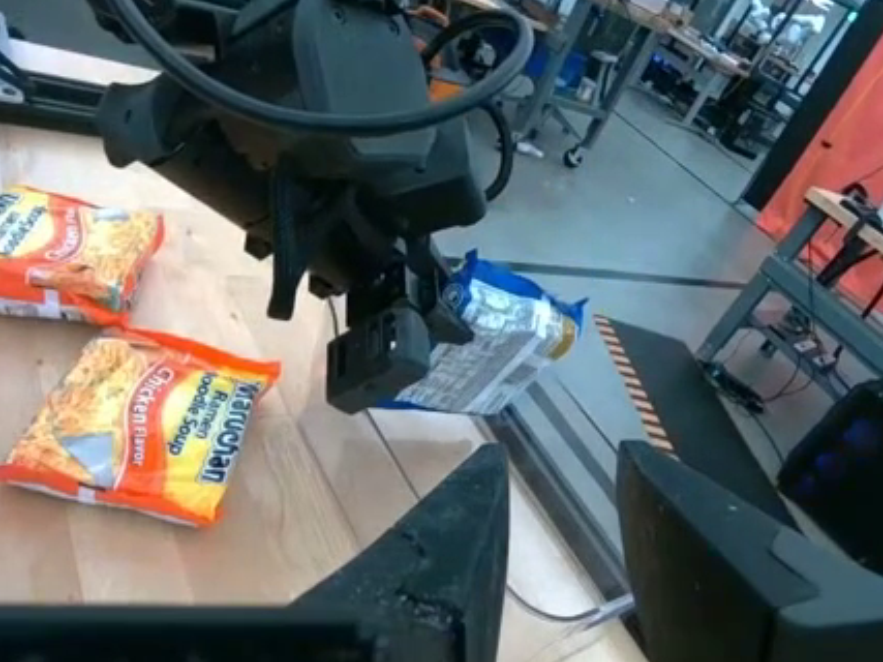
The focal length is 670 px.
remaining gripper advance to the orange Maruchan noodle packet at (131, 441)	0.217 m.
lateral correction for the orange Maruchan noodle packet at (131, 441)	Left.
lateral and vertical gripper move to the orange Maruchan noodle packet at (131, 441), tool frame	Left by 0.204 m; down by 0.112 m.
